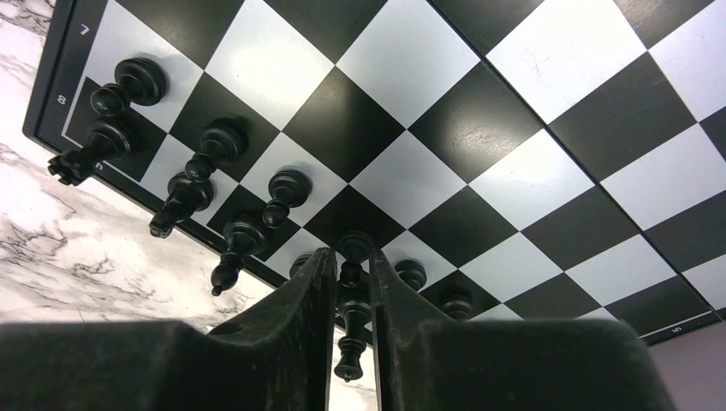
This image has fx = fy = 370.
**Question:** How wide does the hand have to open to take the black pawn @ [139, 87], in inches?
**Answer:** 0.6 inches

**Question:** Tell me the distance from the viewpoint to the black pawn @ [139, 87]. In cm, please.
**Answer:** 12.0 centimetres

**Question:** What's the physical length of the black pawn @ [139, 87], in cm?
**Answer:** 2.4 centimetres

